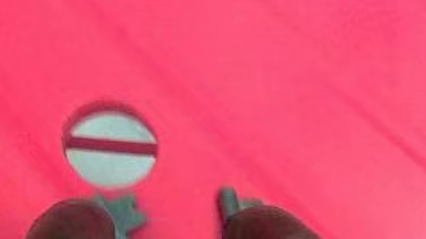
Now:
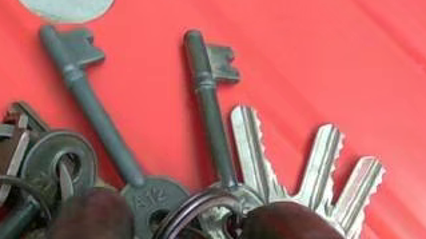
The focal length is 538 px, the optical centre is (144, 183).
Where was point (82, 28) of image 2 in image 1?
[126, 194]
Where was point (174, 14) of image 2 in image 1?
[210, 170]
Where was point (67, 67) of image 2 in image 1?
[115, 237]
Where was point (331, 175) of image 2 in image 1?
out of view
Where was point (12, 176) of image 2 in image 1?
out of view
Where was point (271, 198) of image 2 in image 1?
out of view
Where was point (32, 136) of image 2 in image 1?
out of view
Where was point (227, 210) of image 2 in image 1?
out of view
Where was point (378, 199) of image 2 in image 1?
out of view
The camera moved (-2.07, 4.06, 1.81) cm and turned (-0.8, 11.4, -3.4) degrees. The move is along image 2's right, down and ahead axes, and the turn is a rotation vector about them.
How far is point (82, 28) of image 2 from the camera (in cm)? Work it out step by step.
Same point in image 1: (126, 194)
Lens distortion: small
Without the rotation = (126, 194) rotated by (0.8, -11.4, 3.4) degrees = (16, 182)
Shift in y = 182 − 28 = 154 px
Pixels from centre = 182 − 183 = -1 px
Depth = (focal length × move down − pixels from centre × move ahead) ÷ shift = (538 × 4.06 − (-1) × 1.81) ÷ 154 = (2184.28 − (-1.81)) ÷ 154 = 2186.09 ÷ 154 = 14.2 cm
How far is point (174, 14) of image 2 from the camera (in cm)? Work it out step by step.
Same point in image 1: (210, 170)
Lens distortion: small
Without the rotation = (210, 170) rotated by (0.8, -11.4, 3.4) degrees = (103, 163)
Shift in y = 163 − 14 = 149 px
Pixels from centre = 163 − 183 = -20 px
Depth = (focal length × move down − pixels from centre × move ahead) ÷ shift = (538 × 4.06 − (-20) × 1.81) ÷ 149 = (2184.28 − (-36.2)) ÷ 149 = 2220.48 ÷ 149 = 14.9 cm
